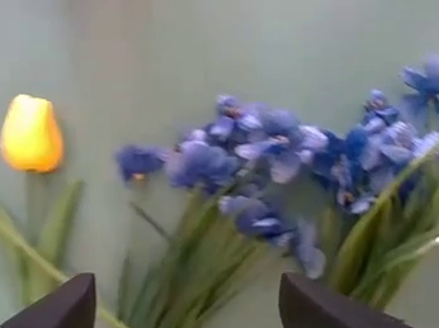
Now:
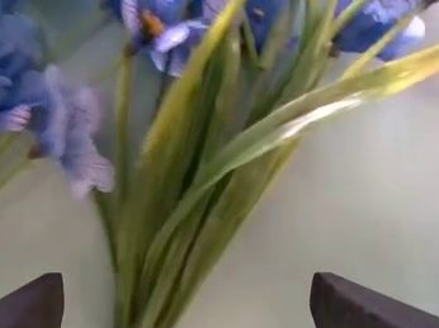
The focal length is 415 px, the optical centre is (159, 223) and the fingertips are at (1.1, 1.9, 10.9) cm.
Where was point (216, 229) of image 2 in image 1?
[380, 297]
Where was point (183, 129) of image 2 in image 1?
[358, 246]
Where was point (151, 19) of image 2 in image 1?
[349, 196]
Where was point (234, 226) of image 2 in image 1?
[390, 295]
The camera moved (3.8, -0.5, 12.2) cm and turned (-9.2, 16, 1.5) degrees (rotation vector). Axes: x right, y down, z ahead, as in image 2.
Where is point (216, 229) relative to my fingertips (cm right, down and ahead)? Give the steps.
Same point in image 1: (380, 297)
Lens distortion: small, but there's too little parallax to triangulate reliably
Estimated depth ~ 12.9 cm
Right of the camera = (x - centre x) * depth / focal length = (216 - 159) * 12.9 / 415 = 1.8 cm
Down from the camera = (y - centre y) * depth / focal length = (229 - 223) * 12.9 / 415 = 0.2 cm
From the fingertips = (right, down, depth) - fingertips = (1.8, 0.2, 12.9) - (1.1, 1.9, 10.9) = (0.7, -1.7, 2.0) cm
Is that point where the fingertips would close? no
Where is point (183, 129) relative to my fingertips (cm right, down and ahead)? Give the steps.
Same point in image 1: (358, 246)
Lens distortion: too large to triangulate
Estimated depth ~ 11.4 cm
Right of the camera = (x - centre x) * depth / focal length = (183 - 159) * 11.4 / 415 = 0.7 cm
Down from the camera = (y - centre y) * depth / focal length = (129 - 223) * 11.4 / 415 = -2.6 cm
From the fingertips = (right, down, depth) - fingertips = (0.7, -2.6, 11.4) - (1.1, 1.9, 10.9) = (-0.4, -4.5, 0.5) cm
Is that point where the fingertips would close? no
